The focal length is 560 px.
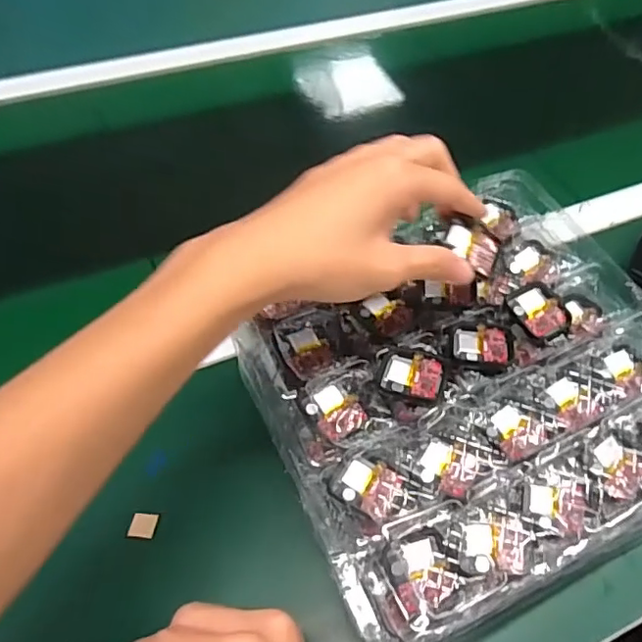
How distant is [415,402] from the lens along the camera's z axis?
1.137 feet

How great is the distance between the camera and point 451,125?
1299 mm

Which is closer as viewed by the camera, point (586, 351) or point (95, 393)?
point (95, 393)

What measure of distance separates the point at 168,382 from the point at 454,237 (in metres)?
0.199

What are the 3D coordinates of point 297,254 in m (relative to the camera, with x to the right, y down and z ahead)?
(-0.009, -0.032, 0.294)

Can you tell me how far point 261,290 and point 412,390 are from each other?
117 millimetres

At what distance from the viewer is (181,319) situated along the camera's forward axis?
10.55 inches

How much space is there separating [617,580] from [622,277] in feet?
0.714

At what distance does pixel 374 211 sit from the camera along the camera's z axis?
12.08 inches

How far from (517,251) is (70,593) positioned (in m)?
0.526

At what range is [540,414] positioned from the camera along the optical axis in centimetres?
34.2

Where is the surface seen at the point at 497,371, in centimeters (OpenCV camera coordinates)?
(11.9, 3.4, 35.9)

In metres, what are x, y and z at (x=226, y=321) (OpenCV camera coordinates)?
(-0.042, 0.001, 0.284)

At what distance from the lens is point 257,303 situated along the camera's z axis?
0.293 meters

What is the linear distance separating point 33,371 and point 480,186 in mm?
361

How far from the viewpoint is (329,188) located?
0.300 m

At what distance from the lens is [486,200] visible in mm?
468

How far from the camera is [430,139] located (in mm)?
351

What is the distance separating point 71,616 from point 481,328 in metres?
0.487
